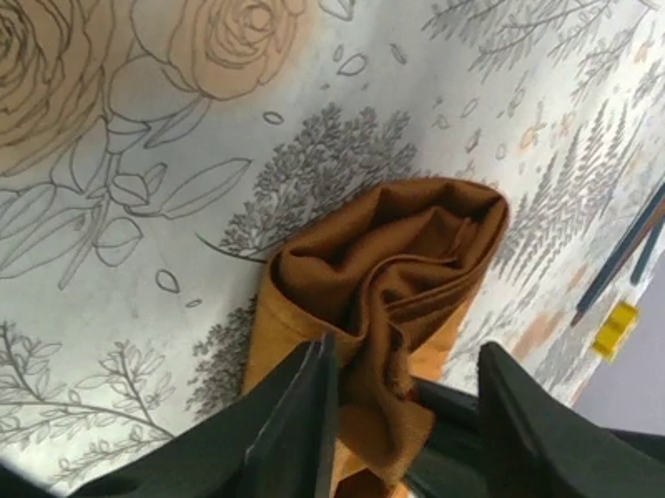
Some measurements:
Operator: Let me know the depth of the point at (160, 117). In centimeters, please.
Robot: 11.8cm
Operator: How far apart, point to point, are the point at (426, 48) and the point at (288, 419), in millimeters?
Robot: 99mm
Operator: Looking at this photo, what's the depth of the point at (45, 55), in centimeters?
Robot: 9.8cm
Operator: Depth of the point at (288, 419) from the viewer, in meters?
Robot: 0.100m
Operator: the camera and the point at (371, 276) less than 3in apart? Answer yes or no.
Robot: no
